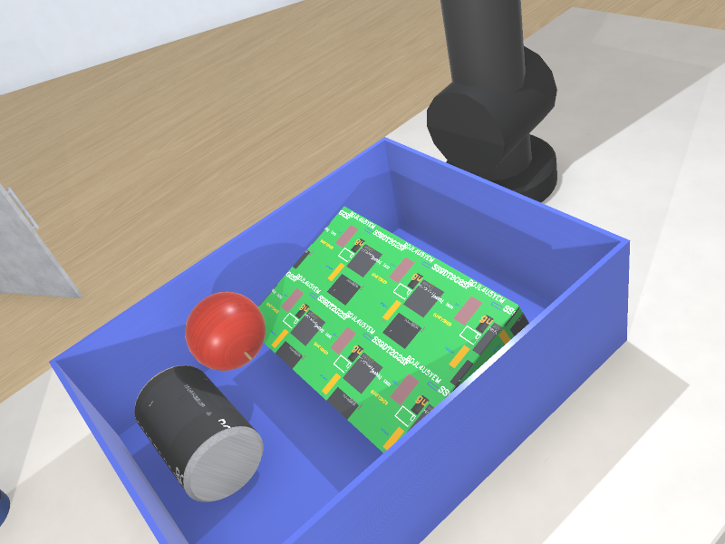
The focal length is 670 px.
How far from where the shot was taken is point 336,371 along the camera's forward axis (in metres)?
0.568

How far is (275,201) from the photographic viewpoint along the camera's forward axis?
2304 millimetres

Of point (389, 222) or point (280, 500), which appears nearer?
point (280, 500)

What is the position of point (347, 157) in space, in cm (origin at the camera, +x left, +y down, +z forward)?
(5.4, -41.2, 240.1)

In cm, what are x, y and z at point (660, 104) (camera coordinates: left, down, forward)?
(-38.0, -21.4, 85.3)

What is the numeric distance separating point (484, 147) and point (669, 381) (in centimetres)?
29.8

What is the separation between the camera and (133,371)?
641 millimetres

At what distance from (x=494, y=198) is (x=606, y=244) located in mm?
122

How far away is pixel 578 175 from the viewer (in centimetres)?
78.9

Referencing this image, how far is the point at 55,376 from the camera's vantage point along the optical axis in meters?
0.752

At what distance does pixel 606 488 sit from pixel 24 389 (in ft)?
2.020

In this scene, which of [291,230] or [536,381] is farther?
[291,230]

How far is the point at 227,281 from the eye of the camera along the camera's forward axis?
2.189 ft

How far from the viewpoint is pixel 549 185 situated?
2.496 ft

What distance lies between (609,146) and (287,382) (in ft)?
1.586

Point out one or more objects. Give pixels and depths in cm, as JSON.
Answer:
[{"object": "box", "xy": [382, 325], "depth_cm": 57.0}, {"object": "can", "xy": [198, 432], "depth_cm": 54.3}]

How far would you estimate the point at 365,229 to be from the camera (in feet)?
2.095
